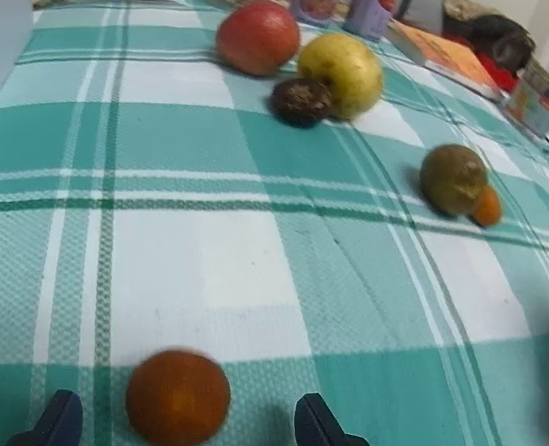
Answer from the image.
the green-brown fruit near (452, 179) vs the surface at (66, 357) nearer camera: surface at (66, 357)
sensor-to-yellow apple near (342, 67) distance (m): 0.260
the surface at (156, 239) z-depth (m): 0.162
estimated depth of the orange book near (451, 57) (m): 0.600
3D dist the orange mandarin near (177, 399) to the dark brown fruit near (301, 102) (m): 0.209
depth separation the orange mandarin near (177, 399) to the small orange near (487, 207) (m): 0.156
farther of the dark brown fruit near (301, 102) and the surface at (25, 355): dark brown fruit near (301, 102)
